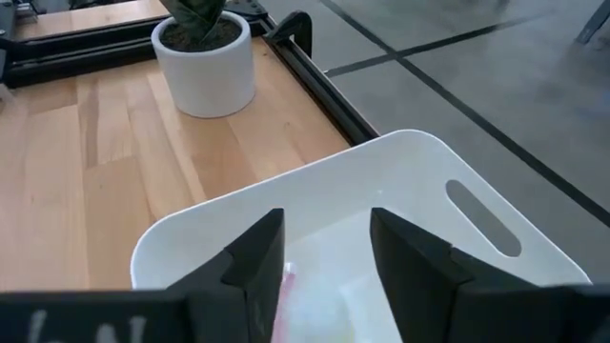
fingertip-to-potted plant distance (centimetres): 25.9
L/R of the white bin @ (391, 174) w.r.t. gripper: right
the white bin range from camera (centimetres): 21.9
